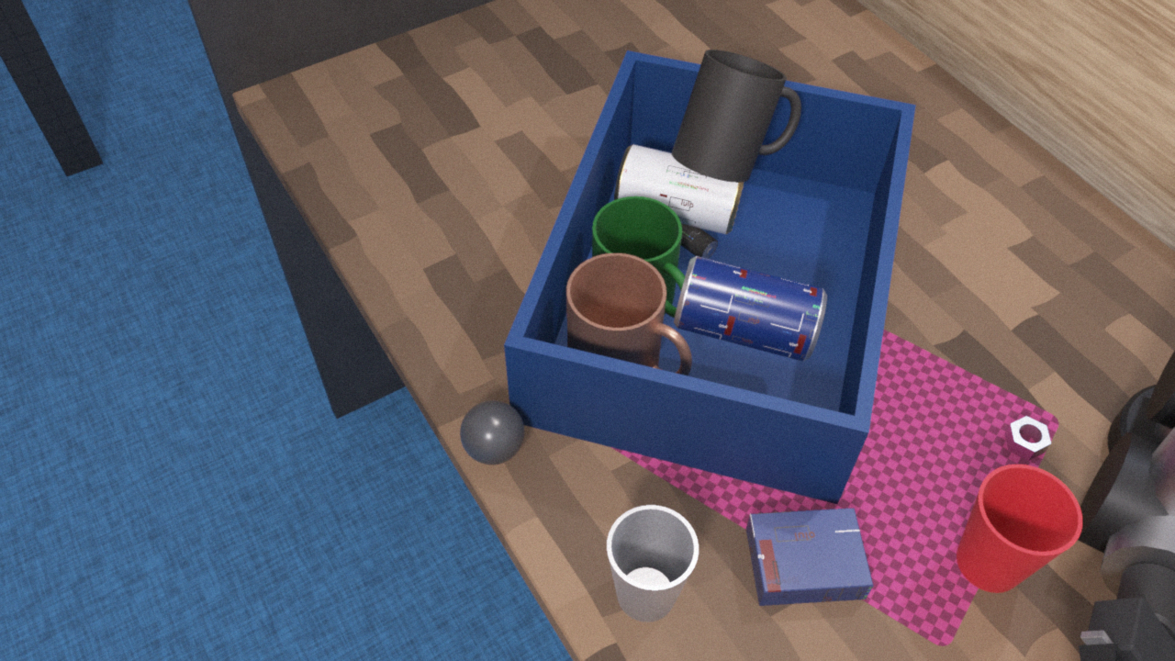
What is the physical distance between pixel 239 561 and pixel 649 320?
1036 millimetres

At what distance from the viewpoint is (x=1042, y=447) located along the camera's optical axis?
0.913m

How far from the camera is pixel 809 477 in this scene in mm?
875

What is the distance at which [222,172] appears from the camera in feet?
7.040

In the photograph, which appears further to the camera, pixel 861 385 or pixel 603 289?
pixel 603 289

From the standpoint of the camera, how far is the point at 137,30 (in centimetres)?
242.6

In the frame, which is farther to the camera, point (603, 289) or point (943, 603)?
point (603, 289)

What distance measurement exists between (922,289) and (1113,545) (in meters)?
0.328

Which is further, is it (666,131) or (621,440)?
(666,131)

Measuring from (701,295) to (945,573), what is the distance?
309 millimetres

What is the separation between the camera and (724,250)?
3.507ft

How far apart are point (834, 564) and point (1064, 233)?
49.7 cm

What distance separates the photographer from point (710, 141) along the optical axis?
0.958 m

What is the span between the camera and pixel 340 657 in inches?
60.36

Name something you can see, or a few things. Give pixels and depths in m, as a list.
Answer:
- box (808, 556): 0.835 m
- can (751, 308): 0.872 m

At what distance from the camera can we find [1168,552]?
768 mm

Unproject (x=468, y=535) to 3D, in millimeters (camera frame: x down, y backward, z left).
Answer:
(330, -1654, 191)

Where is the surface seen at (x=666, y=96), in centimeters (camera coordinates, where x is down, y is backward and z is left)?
(-25.0, -109.7, -8.5)
